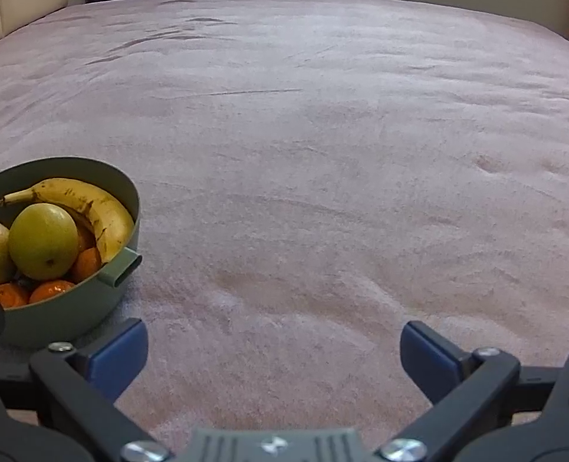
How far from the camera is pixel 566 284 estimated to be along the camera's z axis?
35.9 cm

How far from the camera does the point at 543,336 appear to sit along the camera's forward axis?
1.044ft

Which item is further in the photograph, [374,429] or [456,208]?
[456,208]

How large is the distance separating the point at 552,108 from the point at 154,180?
2.312ft

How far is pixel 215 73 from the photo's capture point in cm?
77.3

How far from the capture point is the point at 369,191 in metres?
0.477

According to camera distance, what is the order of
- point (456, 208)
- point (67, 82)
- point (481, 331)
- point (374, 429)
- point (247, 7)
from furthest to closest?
point (247, 7) → point (67, 82) → point (456, 208) → point (481, 331) → point (374, 429)

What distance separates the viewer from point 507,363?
3.31 inches

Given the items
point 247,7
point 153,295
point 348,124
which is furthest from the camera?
point 247,7

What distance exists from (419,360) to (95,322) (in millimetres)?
281

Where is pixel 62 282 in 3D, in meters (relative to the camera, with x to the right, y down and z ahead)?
(-0.180, 0.043, 0.325)

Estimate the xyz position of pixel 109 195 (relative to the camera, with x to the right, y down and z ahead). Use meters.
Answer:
(-0.159, -0.032, 0.381)

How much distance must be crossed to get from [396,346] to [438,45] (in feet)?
2.841

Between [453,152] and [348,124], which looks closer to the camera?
[453,152]

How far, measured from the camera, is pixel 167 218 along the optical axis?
0.444m

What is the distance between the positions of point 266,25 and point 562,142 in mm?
769

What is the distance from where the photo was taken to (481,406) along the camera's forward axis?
0.229ft

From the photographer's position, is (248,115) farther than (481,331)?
Yes

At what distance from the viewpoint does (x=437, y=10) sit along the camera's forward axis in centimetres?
128.3

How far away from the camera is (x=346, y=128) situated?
0.595 metres

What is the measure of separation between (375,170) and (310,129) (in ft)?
0.420

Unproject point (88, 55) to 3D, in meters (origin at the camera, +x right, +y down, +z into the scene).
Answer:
(-0.462, -0.412, 0.912)

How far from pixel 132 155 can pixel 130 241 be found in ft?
0.877
